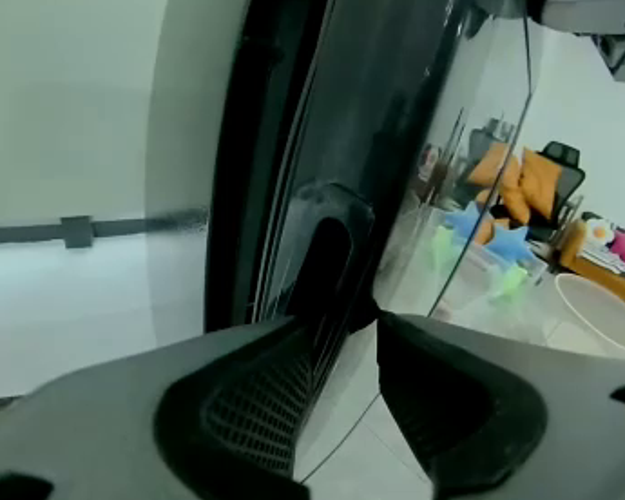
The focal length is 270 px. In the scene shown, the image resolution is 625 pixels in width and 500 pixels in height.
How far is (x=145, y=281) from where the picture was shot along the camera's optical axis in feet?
2.339

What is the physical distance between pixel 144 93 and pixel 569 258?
124.46 inches

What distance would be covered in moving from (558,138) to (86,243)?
3718mm

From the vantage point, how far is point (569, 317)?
89.3 cm

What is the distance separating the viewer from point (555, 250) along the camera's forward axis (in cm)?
224.9

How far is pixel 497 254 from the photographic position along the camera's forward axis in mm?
1650

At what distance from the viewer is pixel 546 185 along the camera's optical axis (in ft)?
5.646

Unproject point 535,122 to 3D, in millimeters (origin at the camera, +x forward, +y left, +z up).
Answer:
(2018, -2242, 1171)

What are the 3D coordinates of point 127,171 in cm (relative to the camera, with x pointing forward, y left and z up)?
(64.3, 49.7, 18.5)

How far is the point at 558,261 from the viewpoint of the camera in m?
2.099

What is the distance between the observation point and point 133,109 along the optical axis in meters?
0.546

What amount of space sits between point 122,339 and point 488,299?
1712mm

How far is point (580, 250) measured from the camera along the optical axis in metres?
1.912

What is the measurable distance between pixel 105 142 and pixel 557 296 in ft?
5.621

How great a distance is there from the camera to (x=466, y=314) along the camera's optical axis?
1.332 meters

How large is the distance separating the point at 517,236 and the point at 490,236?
206mm

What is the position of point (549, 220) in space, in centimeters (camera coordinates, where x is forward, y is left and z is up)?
(179.8, -194.5, 14.4)

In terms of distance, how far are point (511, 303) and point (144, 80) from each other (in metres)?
2.042
